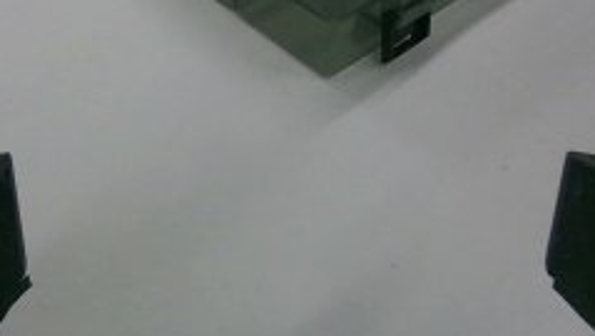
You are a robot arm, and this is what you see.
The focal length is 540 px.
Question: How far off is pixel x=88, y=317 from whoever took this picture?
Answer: 0.165 m

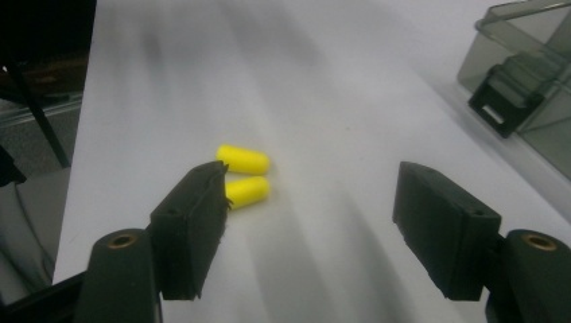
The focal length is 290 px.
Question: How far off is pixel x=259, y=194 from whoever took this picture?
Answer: 0.130 m

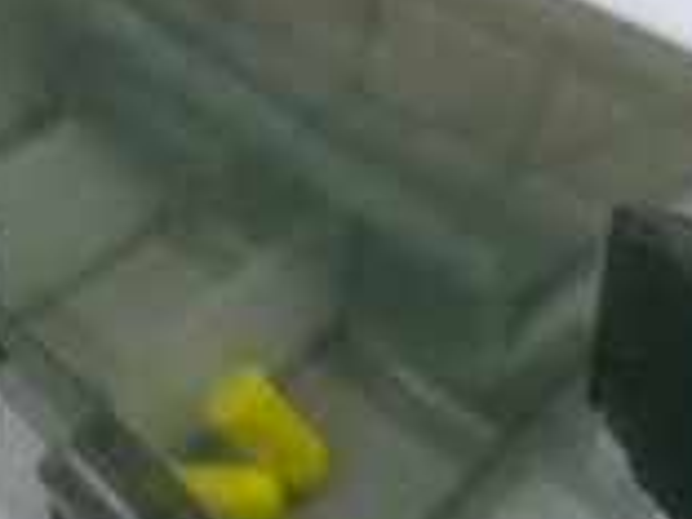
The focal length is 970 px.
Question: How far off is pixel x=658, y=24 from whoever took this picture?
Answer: 0.292 m

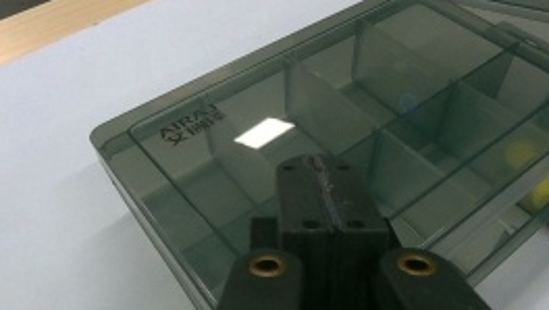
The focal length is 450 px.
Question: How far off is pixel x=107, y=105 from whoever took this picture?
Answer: 0.267 m

